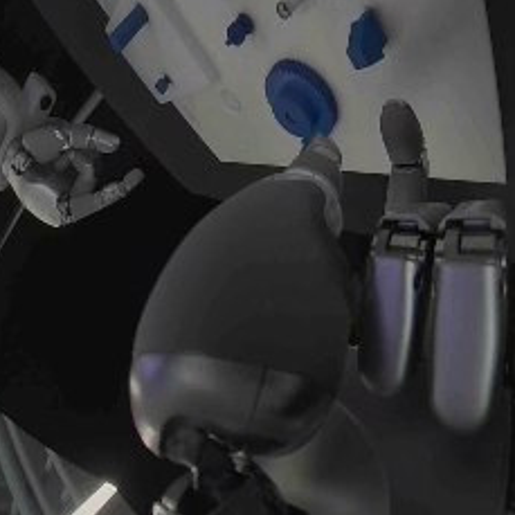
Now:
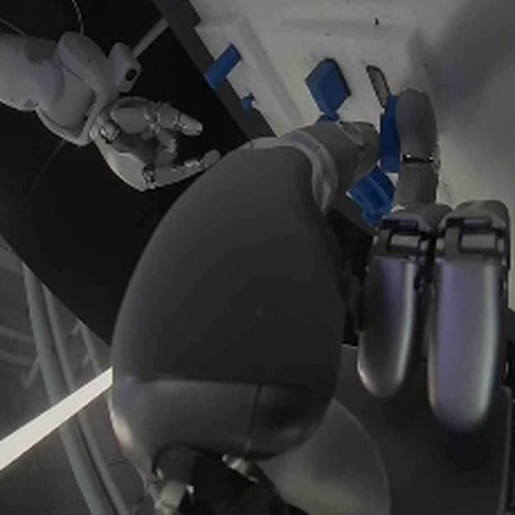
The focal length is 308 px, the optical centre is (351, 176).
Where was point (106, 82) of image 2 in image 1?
[19, 109]
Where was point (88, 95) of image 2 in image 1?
[1, 126]
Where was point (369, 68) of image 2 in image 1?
out of view
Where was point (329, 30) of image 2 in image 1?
out of view
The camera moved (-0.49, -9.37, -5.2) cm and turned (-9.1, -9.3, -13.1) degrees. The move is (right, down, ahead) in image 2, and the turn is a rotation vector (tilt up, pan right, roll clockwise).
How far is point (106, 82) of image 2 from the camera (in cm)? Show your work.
In image 1: (19, 109)
Lens distortion: too large to triangulate
Estimated depth ≈ 34.5 cm
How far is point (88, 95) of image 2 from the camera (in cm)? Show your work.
In image 1: (1, 126)
Lens distortion: too large to triangulate
Estimated depth ≈ 33.1 cm
